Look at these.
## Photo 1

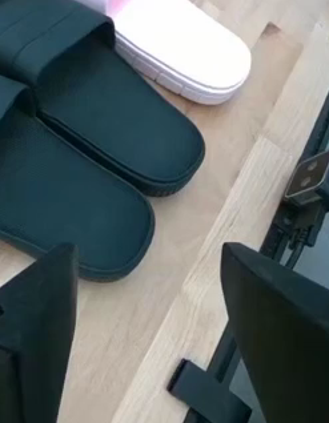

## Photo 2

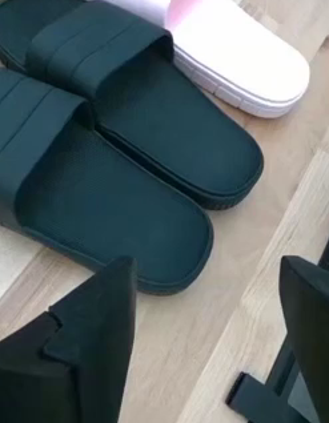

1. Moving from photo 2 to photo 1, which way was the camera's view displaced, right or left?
right
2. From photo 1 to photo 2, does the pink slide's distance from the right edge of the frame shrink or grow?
shrink
